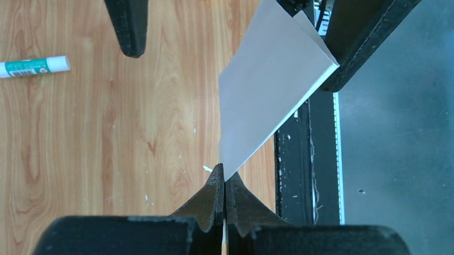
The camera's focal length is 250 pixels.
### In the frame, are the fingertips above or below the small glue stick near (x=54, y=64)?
Below.

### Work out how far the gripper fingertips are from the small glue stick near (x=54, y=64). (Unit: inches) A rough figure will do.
13 in.

